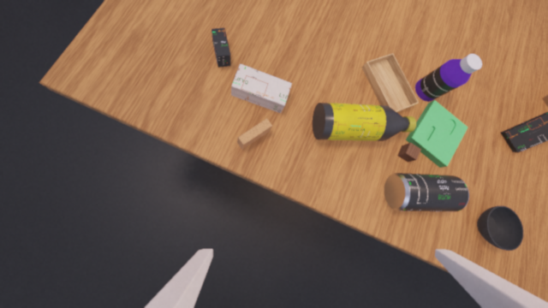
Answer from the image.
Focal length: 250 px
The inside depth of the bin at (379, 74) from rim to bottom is 0.019 m.
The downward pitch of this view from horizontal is 74°.
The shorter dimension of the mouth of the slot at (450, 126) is 0.019 m.
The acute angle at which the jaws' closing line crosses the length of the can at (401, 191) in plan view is 1°.
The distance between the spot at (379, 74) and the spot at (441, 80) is 0.111 m.
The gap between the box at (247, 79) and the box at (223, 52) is 0.022 m.
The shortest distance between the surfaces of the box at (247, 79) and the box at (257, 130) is 0.032 m.
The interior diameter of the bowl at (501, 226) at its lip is 0.076 m.
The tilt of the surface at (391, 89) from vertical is 90°.
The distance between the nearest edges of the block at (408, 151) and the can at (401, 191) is 0.028 m.
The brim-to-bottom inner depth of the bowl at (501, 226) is 0.033 m.
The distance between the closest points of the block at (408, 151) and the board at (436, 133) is 0.012 m.
